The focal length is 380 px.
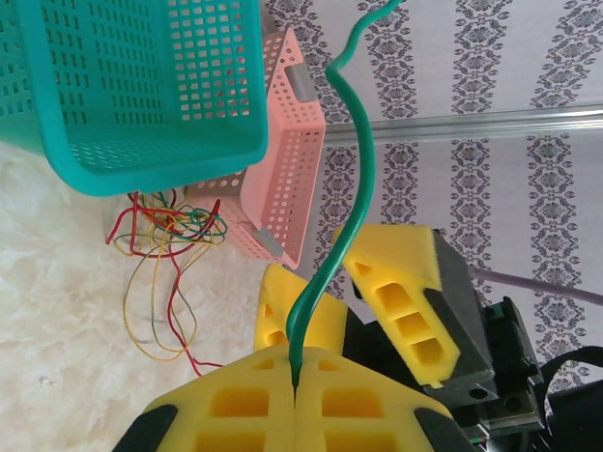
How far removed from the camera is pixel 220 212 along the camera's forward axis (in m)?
0.464

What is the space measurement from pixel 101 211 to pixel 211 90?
0.564ft

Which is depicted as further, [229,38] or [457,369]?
[229,38]

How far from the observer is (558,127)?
2.344 feet

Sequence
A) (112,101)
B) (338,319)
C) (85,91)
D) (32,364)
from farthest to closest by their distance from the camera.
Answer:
(112,101)
(85,91)
(32,364)
(338,319)

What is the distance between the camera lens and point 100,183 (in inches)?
8.38

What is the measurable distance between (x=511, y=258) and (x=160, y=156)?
63.2cm

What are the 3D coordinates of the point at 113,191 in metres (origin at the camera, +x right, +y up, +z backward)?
(-0.112, 0.020, -0.223)

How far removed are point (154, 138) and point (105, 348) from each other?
206mm

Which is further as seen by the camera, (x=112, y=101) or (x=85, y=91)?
(x=112, y=101)

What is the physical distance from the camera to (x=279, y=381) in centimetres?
7.3

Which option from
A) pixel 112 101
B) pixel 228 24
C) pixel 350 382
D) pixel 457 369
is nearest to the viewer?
pixel 350 382

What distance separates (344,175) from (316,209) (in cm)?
9.8

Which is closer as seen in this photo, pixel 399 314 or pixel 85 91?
pixel 399 314

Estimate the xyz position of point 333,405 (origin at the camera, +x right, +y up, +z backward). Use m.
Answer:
(0.006, -0.035, -0.073)

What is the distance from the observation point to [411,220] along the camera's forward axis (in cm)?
76.6

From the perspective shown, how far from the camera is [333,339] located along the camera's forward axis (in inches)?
6.93

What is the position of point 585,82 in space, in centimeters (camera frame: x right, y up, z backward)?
(47.5, 24.0, -64.2)

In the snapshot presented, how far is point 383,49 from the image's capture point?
630mm

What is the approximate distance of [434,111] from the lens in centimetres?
76.6

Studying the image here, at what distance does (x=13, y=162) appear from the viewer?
0.869 ft

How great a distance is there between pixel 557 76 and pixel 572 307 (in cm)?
38.4

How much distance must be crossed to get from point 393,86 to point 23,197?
0.626 m
